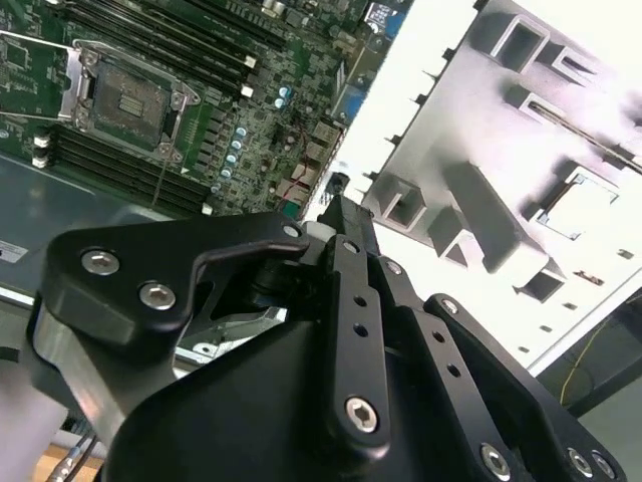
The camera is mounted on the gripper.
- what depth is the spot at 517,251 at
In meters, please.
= 0.242
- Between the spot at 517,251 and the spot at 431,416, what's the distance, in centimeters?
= 19.6
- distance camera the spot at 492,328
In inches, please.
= 18.6
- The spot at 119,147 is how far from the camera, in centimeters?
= 34.9
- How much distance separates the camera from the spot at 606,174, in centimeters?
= 35.9
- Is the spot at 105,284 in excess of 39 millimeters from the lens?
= yep
